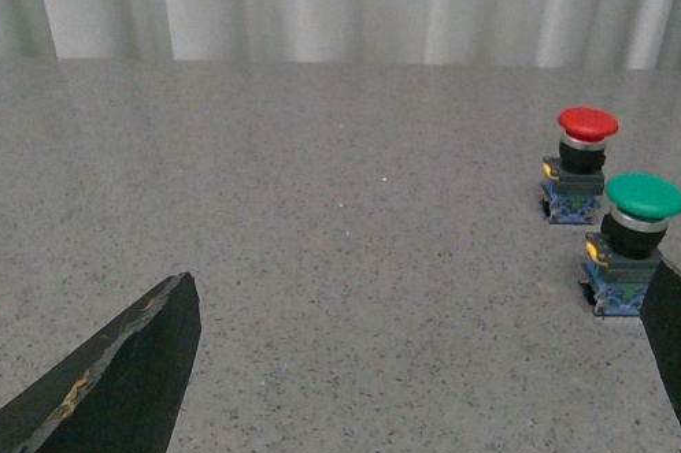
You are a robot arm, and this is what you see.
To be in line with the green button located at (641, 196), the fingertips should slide 13.4 centimetres to the right.
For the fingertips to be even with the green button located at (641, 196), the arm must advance 15.7 centimetres.
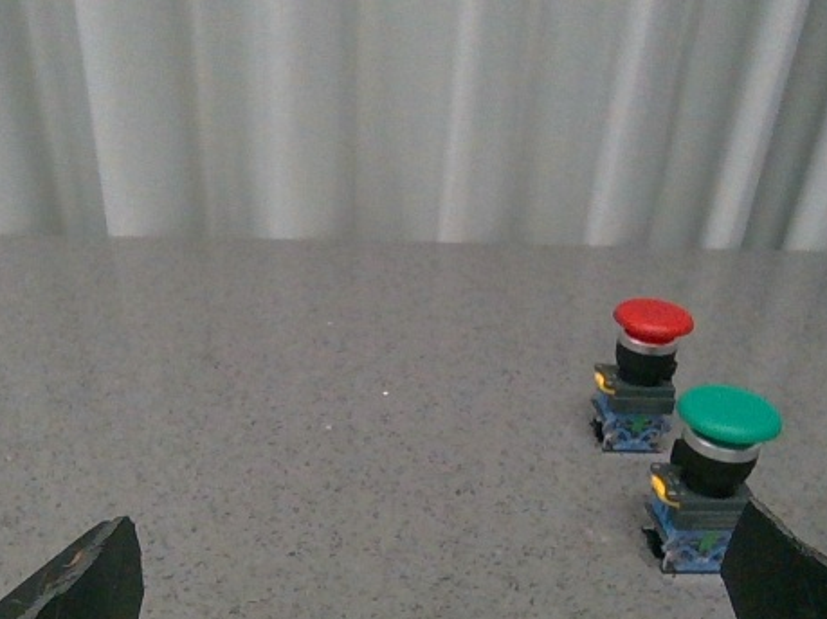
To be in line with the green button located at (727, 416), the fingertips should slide 13.5 centimetres to the right.
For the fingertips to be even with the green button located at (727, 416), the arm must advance 15.7 centimetres.
